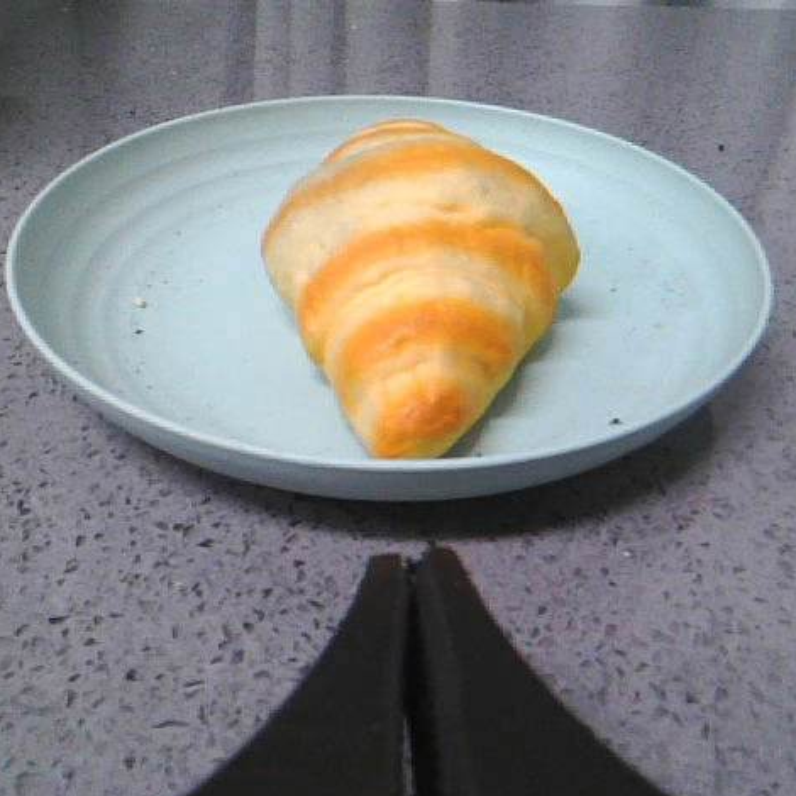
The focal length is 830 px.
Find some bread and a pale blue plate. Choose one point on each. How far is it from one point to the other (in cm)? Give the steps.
Bread: pixel (422, 273), depth ~ 19.3 cm
Pale blue plate: pixel (129, 322), depth ~ 23.3 cm
Gap in the image plane ~ 8.2 cm
Depth gap = 23.3 - 19.3 = 4.0 cm
Total distance = sqrt(gap in the image plane**2 + depth gap**2) = sqrt(8.2**2 + 4.0**2) = 9.1 cm
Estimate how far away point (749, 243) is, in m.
0.233
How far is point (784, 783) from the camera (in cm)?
14.3
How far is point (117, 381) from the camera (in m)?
0.211
